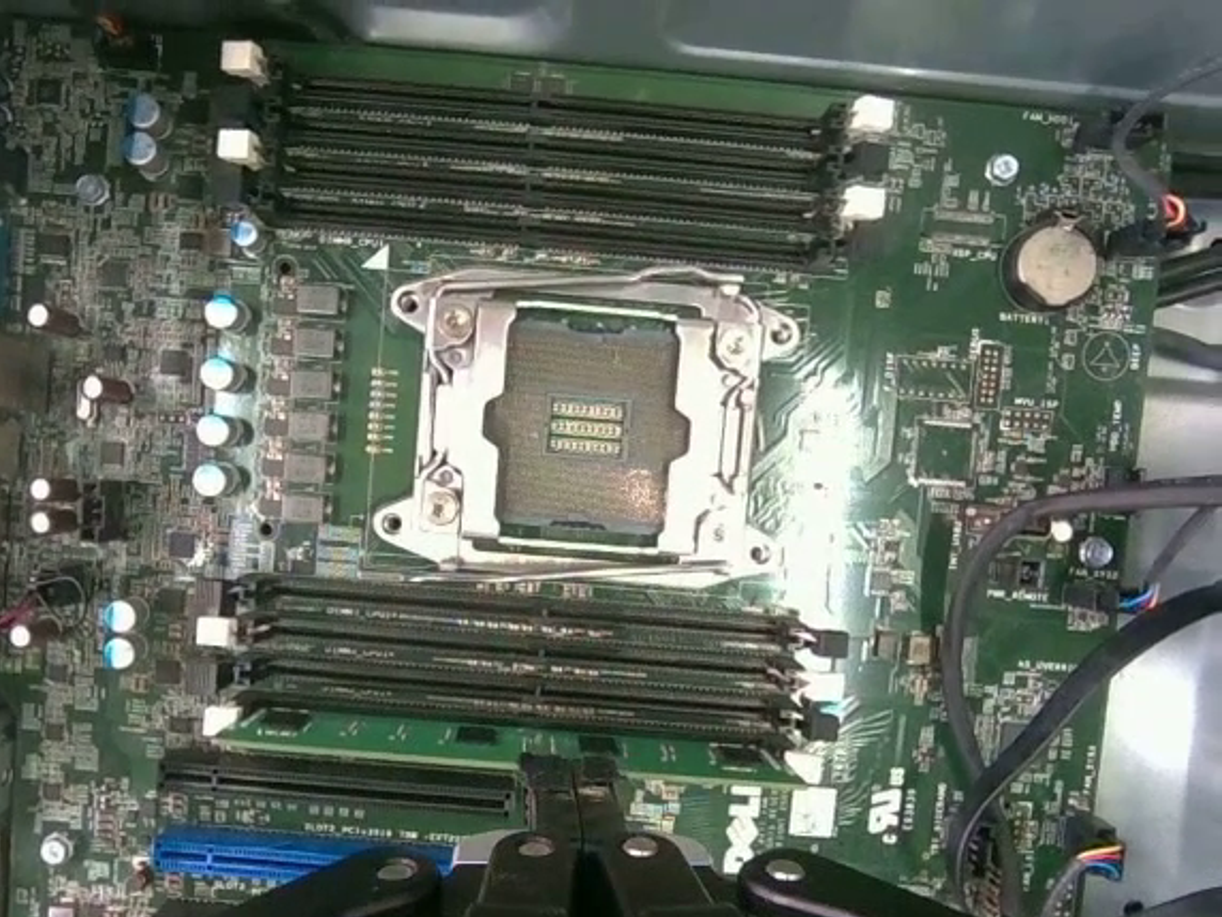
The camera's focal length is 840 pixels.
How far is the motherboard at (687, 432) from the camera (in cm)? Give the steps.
Physical size ≈ 29.4 cm
Endpoints: (11, 507), (1141, 383)
Size in the image = sqrt((1141 - 11)^2 + (507 - 383)^2) = 1137 px
Depth = focal length * physical size / size in the image = 840 * 29.4 / 1137 = 21.7 cm
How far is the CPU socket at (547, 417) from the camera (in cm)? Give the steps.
Physical size ≈ 8.3 cm
Endpoints: (422, 409), (753, 431)
Size in the image = sqrt((753 - 422)^2 + (431 - 409)^2) = 332 px
Depth = focal length * physical size / size in the image = 840 * 8.3 / 332 = 21.0 cm
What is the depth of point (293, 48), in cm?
20.8
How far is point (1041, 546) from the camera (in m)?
0.21
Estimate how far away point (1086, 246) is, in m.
0.21
